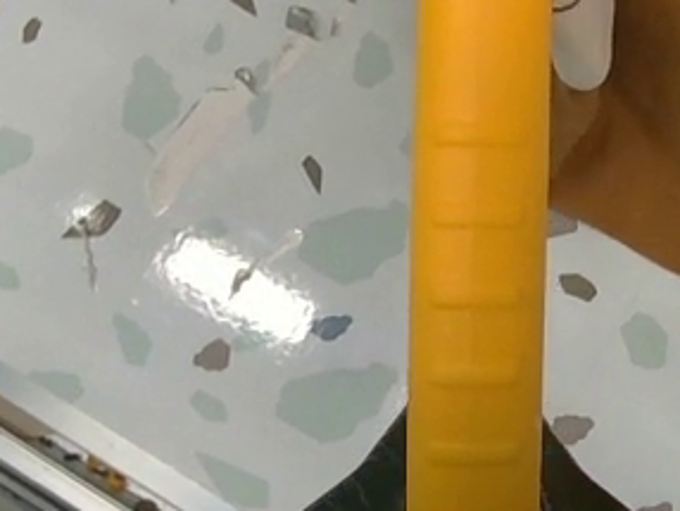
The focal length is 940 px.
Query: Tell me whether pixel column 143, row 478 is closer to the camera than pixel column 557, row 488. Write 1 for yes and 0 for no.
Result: 0
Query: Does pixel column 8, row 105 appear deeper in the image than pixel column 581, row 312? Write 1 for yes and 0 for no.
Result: 1
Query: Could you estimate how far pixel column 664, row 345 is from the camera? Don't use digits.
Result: Twenty-four centimetres.
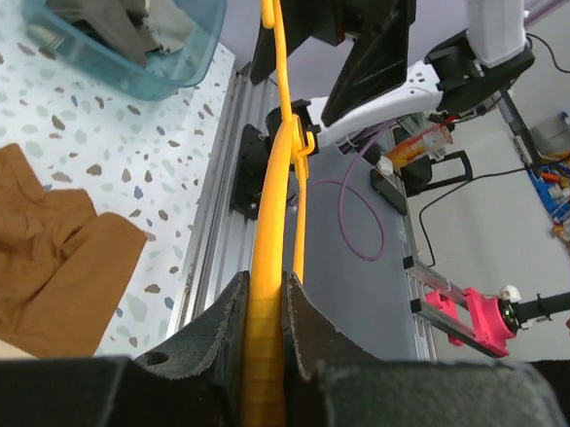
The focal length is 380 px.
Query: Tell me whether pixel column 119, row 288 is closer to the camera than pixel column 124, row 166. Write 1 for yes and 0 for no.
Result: 1
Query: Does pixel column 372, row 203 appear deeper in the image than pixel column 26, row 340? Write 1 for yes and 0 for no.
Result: 1
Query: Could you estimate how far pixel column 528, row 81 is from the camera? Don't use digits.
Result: Two hundred fifty-four centimetres.
